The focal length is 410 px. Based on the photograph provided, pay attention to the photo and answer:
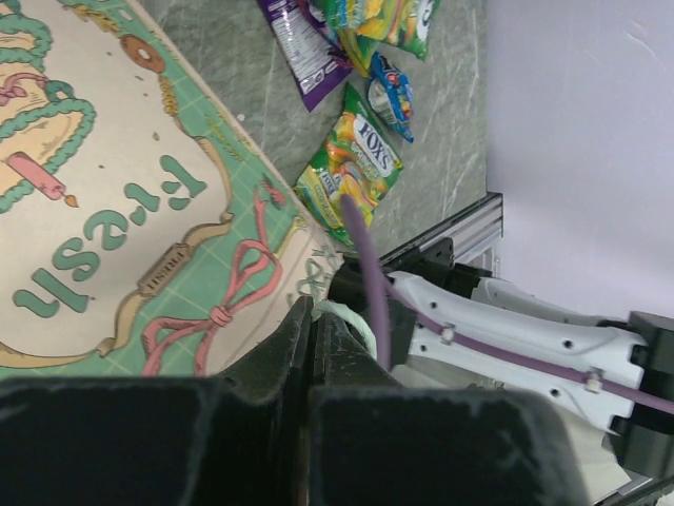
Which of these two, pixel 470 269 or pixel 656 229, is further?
pixel 656 229

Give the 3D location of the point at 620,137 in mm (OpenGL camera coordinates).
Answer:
(441, 183, -630)

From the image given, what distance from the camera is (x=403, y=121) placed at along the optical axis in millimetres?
514

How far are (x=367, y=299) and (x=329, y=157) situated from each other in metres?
0.25

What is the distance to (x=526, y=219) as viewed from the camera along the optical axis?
0.80m

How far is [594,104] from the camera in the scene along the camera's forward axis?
63.8 centimetres

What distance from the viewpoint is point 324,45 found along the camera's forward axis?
42.3 cm

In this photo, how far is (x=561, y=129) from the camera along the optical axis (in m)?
0.69

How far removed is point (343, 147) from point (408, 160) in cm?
16.2

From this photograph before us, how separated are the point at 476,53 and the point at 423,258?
13.43 inches

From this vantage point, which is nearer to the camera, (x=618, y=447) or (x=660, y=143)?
(x=618, y=447)

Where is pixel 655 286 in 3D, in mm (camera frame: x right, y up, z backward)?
(533, -50, -680)

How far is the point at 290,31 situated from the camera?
0.39 meters

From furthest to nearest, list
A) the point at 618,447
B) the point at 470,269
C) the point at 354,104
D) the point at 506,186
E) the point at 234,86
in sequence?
1. the point at 506,186
2. the point at 470,269
3. the point at 354,104
4. the point at 234,86
5. the point at 618,447

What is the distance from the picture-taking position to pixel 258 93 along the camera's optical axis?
1.332 ft

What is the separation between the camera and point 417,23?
1.292 feet

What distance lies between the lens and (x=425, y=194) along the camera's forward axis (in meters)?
0.64

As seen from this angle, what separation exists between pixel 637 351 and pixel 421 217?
1.352 ft

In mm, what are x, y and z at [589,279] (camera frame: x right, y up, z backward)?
(469, -44, -756)

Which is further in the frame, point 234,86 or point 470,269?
point 470,269

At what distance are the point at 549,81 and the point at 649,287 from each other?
15.09 inches

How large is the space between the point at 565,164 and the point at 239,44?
1.916 feet

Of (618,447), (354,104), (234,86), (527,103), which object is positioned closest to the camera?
(618,447)
